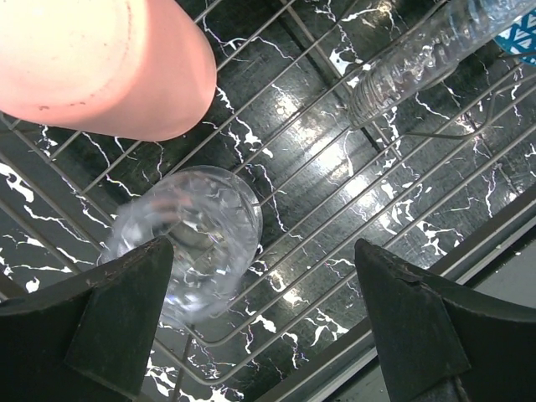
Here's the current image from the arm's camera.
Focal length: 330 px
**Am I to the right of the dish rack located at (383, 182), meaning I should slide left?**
no

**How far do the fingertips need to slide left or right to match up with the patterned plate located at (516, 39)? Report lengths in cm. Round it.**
Approximately 17 cm to the right.

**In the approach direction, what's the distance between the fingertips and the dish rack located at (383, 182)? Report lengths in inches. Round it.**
Estimated 4 in.

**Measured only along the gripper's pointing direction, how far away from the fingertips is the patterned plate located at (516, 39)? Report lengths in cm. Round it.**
About 14 cm.

